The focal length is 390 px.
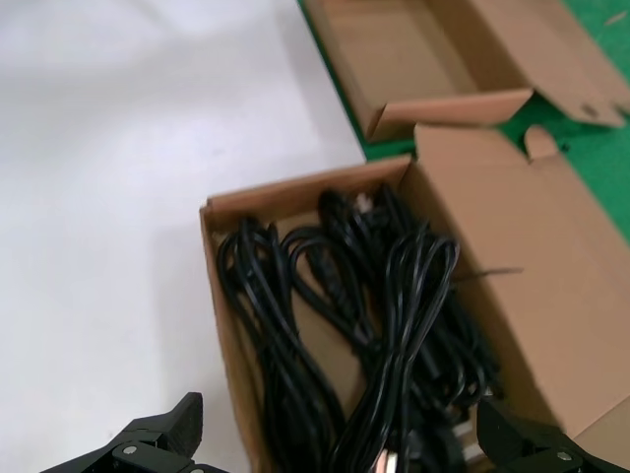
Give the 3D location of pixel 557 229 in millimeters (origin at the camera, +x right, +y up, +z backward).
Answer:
(239, 10, -380)

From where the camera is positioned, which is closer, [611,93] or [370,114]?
[370,114]

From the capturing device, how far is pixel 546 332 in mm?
305

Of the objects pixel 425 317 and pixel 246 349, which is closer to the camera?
pixel 425 317

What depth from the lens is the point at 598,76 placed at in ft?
1.679

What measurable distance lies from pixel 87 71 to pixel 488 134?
431 mm

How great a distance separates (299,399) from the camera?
0.832ft

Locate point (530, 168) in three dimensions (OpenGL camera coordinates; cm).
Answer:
(23.1, 7.6, -41.5)

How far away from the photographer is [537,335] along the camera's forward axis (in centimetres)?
30.0

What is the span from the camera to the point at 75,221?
328 millimetres

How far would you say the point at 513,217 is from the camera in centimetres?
35.7

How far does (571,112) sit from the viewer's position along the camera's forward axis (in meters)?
0.405

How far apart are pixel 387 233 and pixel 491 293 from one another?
94 mm

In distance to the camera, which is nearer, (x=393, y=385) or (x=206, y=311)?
(x=393, y=385)

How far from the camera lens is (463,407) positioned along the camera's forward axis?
287 millimetres

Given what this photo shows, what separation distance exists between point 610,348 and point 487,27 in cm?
36.6

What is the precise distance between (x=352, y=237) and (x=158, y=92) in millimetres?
263

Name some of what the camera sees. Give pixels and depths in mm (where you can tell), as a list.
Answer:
- box [218, 286]: 275 mm
- cables [393, 297]
